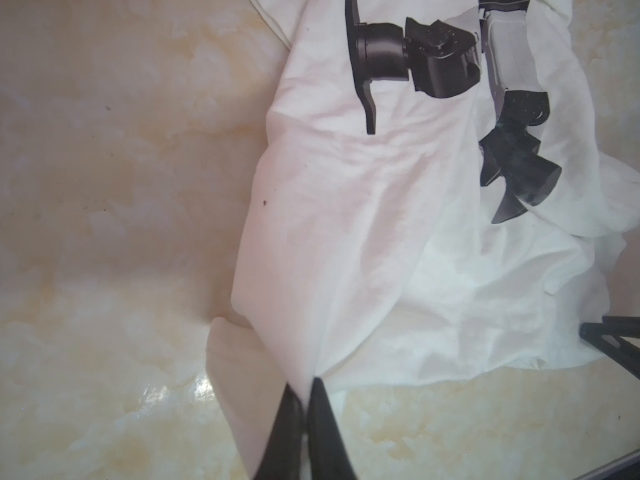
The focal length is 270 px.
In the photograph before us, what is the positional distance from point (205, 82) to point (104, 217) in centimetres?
10.3

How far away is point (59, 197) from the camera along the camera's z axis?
0.150 m

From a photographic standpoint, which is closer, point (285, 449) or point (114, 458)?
point (285, 449)

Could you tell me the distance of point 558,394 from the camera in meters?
0.306

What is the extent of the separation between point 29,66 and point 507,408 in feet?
1.471

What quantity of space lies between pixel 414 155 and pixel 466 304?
0.127 meters

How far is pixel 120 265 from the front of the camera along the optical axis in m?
0.161

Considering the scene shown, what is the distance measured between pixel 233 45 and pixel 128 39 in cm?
6.3

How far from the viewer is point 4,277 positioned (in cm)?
14.2

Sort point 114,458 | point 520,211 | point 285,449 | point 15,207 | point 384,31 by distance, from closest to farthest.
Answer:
1. point 285,449
2. point 15,207
3. point 114,458
4. point 384,31
5. point 520,211

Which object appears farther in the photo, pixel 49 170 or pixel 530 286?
pixel 530 286

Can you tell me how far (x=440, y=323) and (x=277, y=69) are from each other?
21.9cm

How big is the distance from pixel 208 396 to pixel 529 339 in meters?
0.274

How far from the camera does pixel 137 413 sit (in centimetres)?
16.6

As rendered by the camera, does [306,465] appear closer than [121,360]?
Yes

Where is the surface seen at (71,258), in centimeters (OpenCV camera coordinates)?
(-14.7, 1.0, 15.2)

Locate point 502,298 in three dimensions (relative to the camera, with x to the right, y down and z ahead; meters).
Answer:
(0.159, 0.048, 0.247)

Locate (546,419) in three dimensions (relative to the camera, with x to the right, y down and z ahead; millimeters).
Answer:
(237, 177, 300)

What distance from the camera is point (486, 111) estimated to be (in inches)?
9.20

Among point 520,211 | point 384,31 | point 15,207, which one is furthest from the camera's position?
point 520,211

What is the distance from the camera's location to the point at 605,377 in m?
0.333

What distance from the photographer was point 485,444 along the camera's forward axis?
0.271 m

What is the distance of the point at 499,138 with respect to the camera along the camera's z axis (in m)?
0.236
